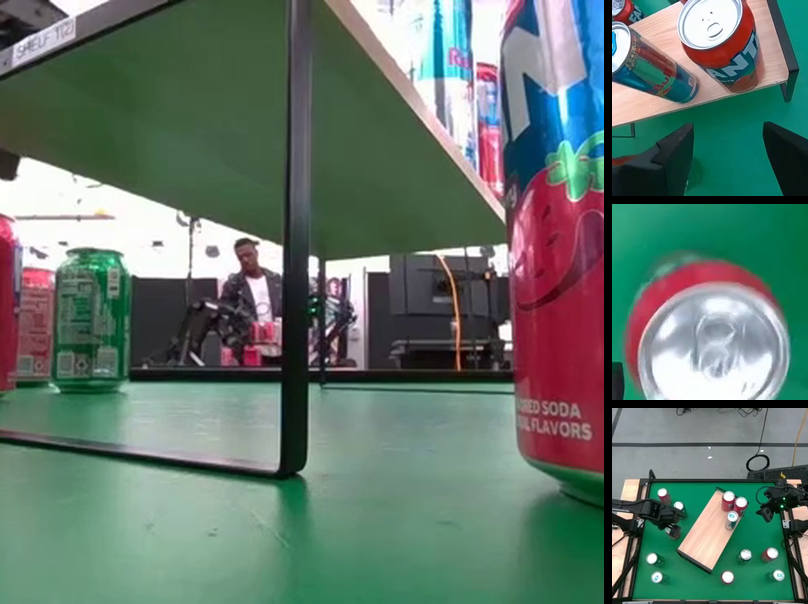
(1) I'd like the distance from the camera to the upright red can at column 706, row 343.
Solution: Roughly 102 millimeters from the viewpoint.
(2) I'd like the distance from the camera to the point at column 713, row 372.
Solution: Roughly 104 millimeters from the viewpoint.
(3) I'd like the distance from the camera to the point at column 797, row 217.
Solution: Roughly 224 millimeters from the viewpoint.
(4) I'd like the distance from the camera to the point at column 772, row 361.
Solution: Roughly 106 millimeters from the viewpoint.
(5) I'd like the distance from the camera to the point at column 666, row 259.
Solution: Roughly 211 millimeters from the viewpoint.
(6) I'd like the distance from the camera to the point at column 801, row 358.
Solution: Roughly 249 millimeters from the viewpoint.
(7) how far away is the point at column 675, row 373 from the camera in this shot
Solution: Close to 104 millimeters.
